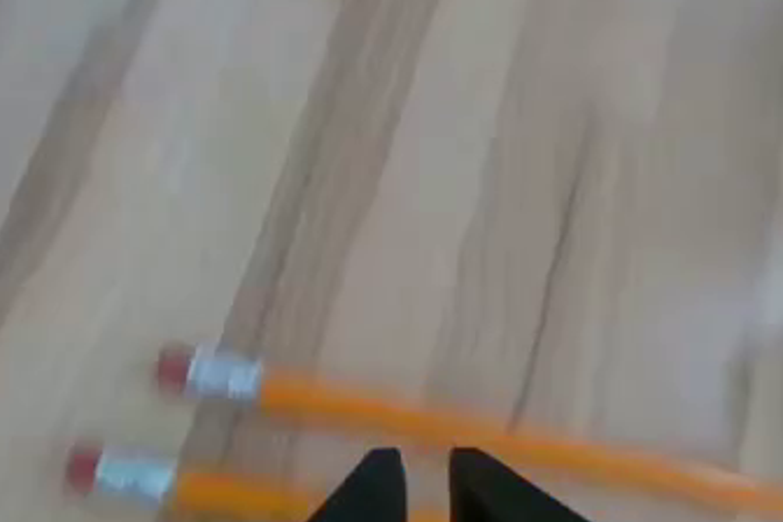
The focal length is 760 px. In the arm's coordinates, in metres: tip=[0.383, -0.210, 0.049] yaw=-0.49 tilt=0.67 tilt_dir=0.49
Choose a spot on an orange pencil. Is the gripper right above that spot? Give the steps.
Orange pencil: pixel (208, 371)
Spot straight below the gripper: (293, 478)
Error right in the image ≈ -0.019 m
Error up in the image ≈ 0.021 m
Image right, in the arm's axes = (cos(yaw), sin(yaw)) = (cos(-0.49), sin(-0.49)) = (0.882, -0.471)
Image up, in the arm's axes = (-sin(yaw), cos(yaw)) = (0.471, 0.882)
Move = error right · image right + error up · image up = -0.019 · (0.882, -0.471) + 0.021 · (0.471, 0.882) = (-0.007, 0.027) m
New position = tip + move = (0.383, -0.210) + (-0.007, 0.027) = (0.376, -0.183) m
Distance to move = √((-0.007)² + 0.027²) = 0.028 m
Lined up (within 0.02 m)? 0.028 ≥ 0.02, so no
